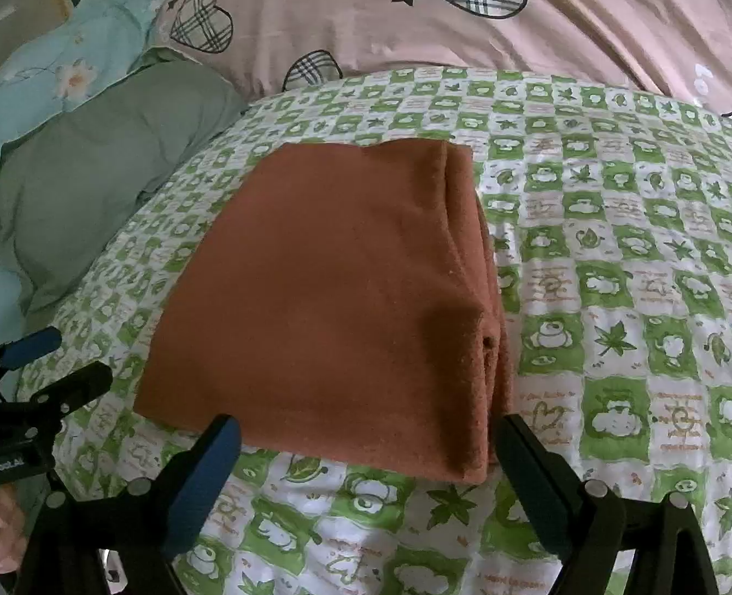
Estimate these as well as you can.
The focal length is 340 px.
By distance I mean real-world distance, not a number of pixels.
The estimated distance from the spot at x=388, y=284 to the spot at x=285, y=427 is 0.09 m.
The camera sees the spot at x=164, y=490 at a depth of 0.06 m.
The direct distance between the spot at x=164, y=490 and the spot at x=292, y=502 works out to 0.11 m.
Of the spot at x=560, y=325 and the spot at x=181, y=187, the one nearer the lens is the spot at x=560, y=325.
